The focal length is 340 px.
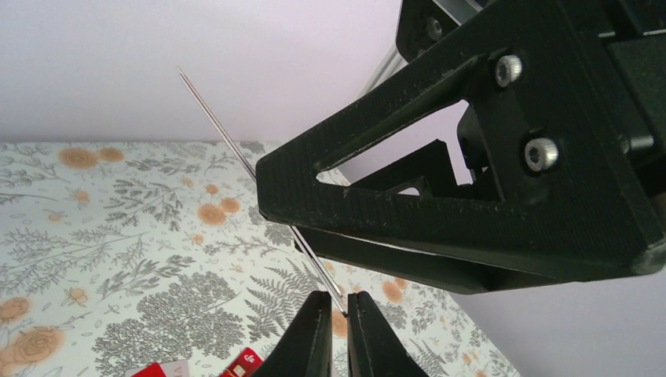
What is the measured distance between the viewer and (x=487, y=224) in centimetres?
6.8

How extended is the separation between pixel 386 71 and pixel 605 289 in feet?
1.941

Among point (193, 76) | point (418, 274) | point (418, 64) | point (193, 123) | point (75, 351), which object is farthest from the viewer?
point (193, 123)

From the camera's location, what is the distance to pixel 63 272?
330 mm

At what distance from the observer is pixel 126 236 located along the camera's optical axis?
1.289 feet

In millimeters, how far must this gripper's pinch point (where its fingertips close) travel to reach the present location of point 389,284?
532

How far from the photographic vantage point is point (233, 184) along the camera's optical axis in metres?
0.565

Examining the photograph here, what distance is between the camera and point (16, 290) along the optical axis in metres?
0.300

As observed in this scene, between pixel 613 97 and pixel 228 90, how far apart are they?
1.833 ft

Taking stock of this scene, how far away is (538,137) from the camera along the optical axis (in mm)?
70

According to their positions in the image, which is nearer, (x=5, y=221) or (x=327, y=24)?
(x=5, y=221)

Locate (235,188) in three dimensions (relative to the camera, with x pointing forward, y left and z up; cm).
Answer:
(55.8, 16.3, -0.2)

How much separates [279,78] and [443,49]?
1.849ft

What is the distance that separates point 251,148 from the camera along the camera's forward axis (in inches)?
26.39

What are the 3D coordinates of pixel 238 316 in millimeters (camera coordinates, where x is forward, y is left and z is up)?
(398, 113, -152)

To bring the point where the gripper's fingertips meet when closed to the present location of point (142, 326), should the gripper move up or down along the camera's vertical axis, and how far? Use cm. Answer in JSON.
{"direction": "down", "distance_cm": 10.3}

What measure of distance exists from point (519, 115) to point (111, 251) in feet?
1.384

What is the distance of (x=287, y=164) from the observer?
8.4cm

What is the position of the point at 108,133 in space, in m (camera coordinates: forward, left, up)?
(0.478, 0.320, 0.077)

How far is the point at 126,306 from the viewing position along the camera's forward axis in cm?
33.9

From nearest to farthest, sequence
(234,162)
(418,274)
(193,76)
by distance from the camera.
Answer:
(418,274) < (193,76) < (234,162)

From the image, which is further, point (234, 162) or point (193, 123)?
point (234, 162)

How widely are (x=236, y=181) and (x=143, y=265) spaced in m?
0.221

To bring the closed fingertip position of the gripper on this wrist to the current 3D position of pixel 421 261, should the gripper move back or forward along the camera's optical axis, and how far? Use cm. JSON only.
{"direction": "forward", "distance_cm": 4.2}

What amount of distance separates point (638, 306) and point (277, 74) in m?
0.720

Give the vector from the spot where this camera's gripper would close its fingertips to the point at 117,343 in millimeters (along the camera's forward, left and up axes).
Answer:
(216, 203, -110)

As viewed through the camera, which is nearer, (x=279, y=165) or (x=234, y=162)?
(x=279, y=165)
